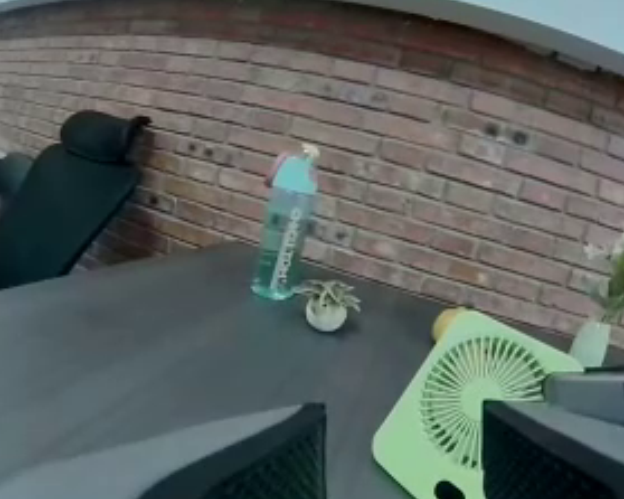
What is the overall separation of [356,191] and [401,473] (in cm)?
68.1

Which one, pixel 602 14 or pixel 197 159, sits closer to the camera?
pixel 602 14

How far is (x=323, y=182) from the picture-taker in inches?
34.29

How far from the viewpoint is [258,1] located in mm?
880

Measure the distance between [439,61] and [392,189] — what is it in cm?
34.6

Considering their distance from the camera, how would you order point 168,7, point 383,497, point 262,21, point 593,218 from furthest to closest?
point 168,7
point 262,21
point 593,218
point 383,497

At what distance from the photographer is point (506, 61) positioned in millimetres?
660

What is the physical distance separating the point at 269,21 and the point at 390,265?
2.499 ft

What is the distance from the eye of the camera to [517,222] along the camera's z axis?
27.71 inches

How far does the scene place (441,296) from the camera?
2.612 feet

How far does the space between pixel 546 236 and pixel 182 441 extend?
845 millimetres

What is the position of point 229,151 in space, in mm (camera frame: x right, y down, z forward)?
(-239, -273, 960)

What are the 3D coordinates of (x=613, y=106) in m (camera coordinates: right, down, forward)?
(0.719, -0.366, 0.568)

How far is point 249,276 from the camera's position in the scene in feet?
2.348

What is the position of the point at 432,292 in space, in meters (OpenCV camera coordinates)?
(0.297, 0.110, 0.803)

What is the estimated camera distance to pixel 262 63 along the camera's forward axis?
2.935ft

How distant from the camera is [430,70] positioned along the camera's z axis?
28.89 inches

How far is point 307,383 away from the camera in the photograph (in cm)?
39.3

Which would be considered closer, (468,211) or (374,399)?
(374,399)

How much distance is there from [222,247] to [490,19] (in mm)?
836

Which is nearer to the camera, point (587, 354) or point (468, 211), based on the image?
point (587, 354)

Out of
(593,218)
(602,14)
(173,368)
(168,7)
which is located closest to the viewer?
(173,368)
